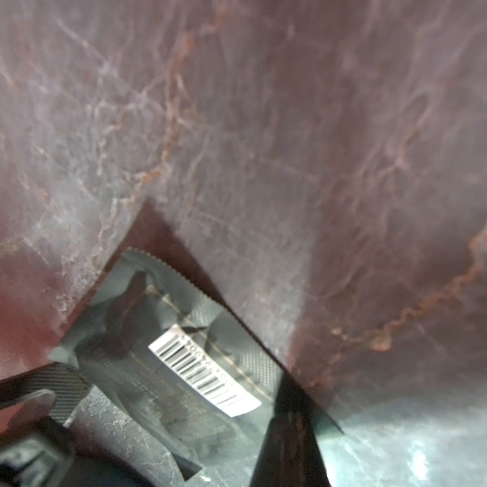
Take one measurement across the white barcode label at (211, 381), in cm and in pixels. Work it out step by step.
Actual span ≈ 3.7 cm
Opposite edges: (161, 335), (245, 413)
Span in pixels = √((245 − 161)² + (413 − 335)²) = 115 px
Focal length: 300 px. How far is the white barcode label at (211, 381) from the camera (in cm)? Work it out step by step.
Depth = focal length × actual span / span in pixels = 300 × 3.7 / 115 = 9.7 cm
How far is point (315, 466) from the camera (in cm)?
7.2
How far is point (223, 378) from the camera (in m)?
0.096
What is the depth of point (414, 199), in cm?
5.2
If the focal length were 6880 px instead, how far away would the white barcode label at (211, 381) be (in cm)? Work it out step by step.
Depth = focal length × actual span / span in pixels = 6880 × 3.7 / 115 = 221.4 cm
